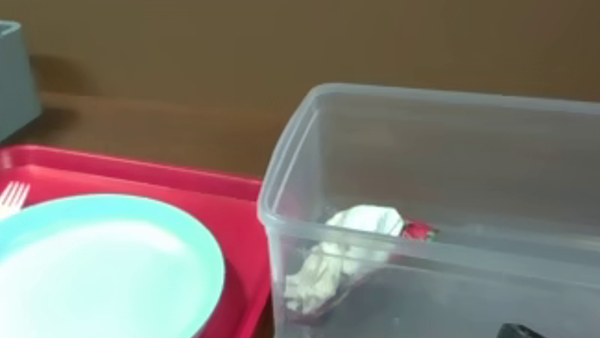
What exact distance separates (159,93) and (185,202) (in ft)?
0.753

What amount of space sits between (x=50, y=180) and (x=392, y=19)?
1.147 ft

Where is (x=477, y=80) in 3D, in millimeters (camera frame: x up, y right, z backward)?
(85, 165, -598)

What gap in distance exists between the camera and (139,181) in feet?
1.640

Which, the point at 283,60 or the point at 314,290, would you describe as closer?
the point at 314,290

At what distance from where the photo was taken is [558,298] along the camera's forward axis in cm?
27.0

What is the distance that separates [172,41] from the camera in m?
0.632

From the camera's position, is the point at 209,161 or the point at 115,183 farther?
the point at 209,161

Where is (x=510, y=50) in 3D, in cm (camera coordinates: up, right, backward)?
(10.9, 18.9, -58.0)

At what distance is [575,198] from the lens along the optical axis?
0.436 m

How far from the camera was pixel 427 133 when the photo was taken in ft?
1.405

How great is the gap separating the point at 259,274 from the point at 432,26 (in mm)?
308

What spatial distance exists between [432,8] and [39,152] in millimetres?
385

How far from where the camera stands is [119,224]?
43.6cm

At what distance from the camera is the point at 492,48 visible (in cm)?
58.2

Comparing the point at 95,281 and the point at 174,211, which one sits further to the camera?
the point at 174,211

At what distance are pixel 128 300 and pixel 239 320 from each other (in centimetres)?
7.2

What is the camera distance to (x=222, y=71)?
0.639 metres

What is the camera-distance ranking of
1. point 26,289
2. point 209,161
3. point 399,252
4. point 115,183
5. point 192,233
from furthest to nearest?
1. point 209,161
2. point 115,183
3. point 192,233
4. point 26,289
5. point 399,252

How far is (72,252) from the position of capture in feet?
1.335

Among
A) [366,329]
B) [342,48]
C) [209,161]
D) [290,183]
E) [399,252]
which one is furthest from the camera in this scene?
[342,48]

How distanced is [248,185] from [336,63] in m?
0.195

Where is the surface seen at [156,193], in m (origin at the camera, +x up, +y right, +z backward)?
(-0.020, -0.120, -0.489)
